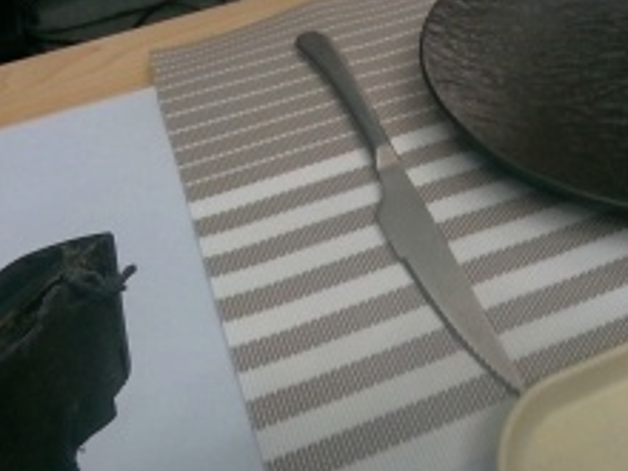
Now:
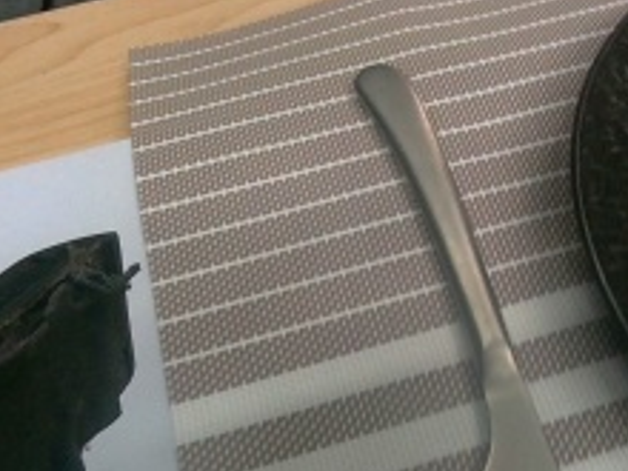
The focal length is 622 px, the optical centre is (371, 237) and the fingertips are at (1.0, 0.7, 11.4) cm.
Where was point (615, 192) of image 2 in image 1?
[448, 70]
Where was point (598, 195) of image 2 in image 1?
[439, 72]
